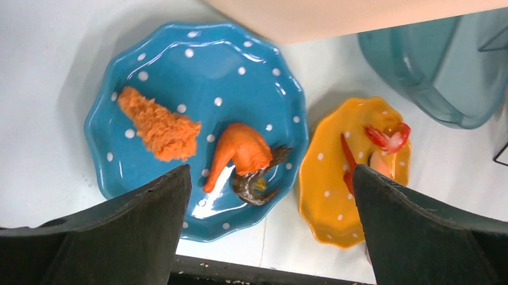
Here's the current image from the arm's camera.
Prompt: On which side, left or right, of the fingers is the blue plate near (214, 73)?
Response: left

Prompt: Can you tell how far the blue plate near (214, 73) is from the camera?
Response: 0.254 metres

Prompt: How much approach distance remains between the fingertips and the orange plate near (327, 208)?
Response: 0.075 metres

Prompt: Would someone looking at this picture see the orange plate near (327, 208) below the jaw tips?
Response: yes

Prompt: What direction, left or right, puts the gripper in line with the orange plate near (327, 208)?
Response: right

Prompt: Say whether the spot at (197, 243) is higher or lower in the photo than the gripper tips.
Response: lower

